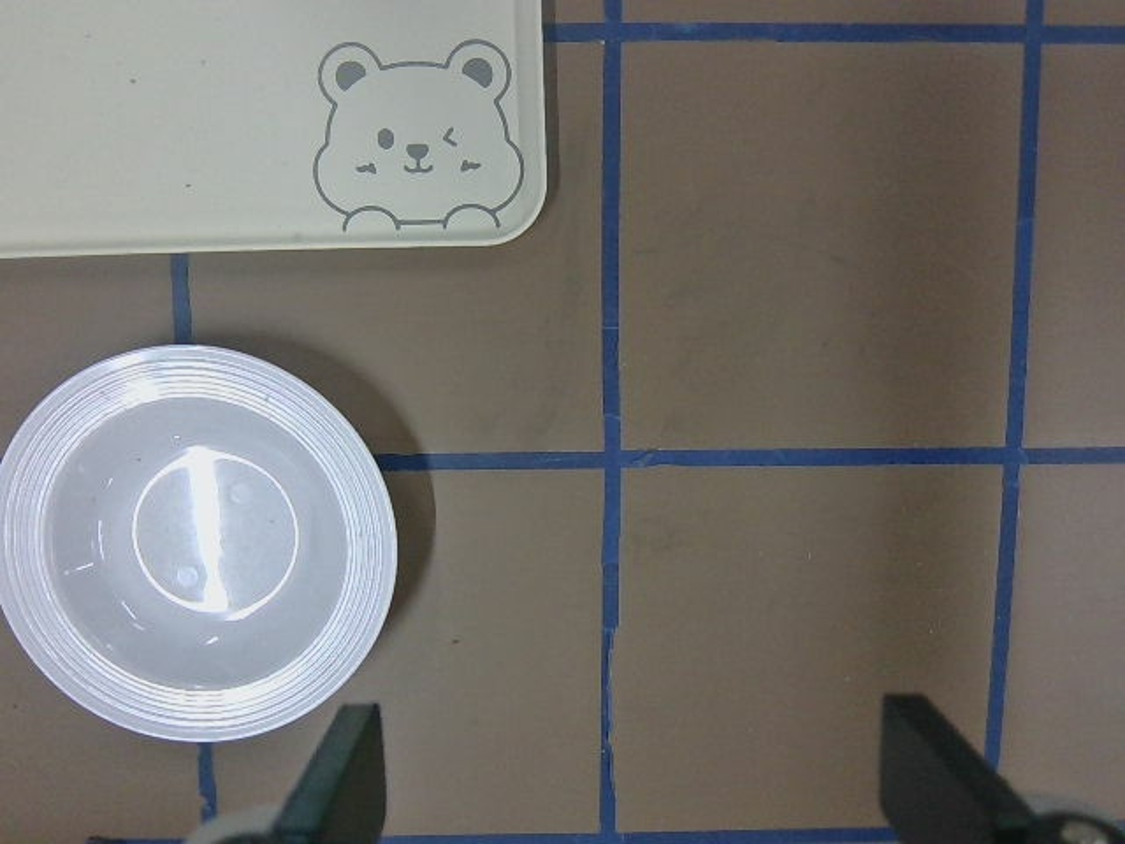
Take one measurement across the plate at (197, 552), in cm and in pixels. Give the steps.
Actual size ≈ 22.4 cm
Edge pixels: (198, 347), (198, 741)
Apparent size = 741 - 347 = 394 px
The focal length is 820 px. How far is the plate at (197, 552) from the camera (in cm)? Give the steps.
Distance = focal length × actual size / apparent size = 820 × 22.4 / 394 = 46.6 cm
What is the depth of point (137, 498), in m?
0.466
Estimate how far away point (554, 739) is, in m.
0.500
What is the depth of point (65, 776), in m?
0.498
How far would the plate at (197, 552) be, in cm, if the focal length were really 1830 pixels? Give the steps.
Distance = focal length × actual size / apparent size = 1830 × 22.4 / 394 = 104.0 cm
